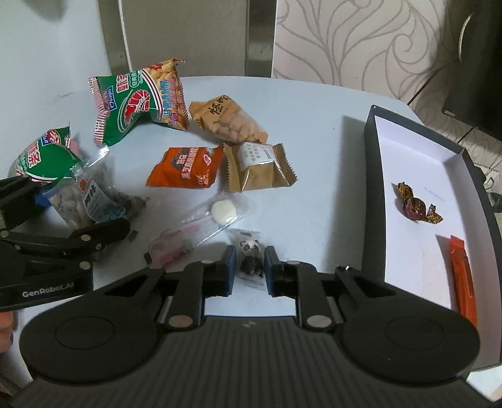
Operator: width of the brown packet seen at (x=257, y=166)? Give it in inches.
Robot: Approx. 2 in
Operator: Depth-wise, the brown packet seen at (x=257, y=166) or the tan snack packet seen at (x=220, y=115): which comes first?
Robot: The brown packet
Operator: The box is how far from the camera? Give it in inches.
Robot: Approx. 7 in
